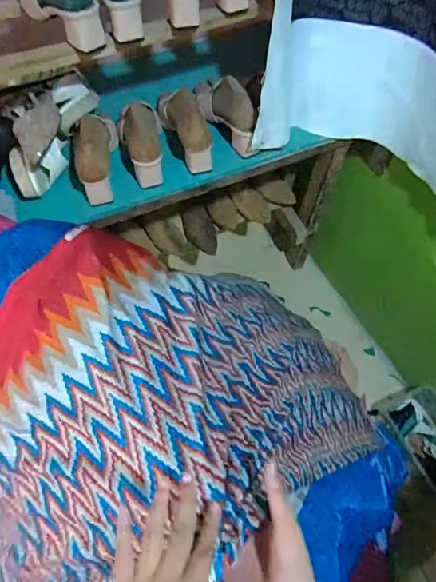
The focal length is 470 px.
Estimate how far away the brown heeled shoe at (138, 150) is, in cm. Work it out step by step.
Edge pixels: (137, 101), (143, 188)
True size across the view ≈ 16.6 cm
Size in pixels = √((143 - 137)² + (188 - 101)²) = 87 px
Distance = focal length · true size / size in pixels = 470 · 16.6 / 87 = 89.7 cm
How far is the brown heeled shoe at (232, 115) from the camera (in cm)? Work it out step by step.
Edge pixels: (206, 81), (255, 154)
True size across the view ≈ 17.5 cm
Size in pixels = √((255 - 206)² + (154 - 81)²) = 88 px
Distance = focal length · true size / size in pixels = 470 · 17.5 / 88 = 93.5 cm
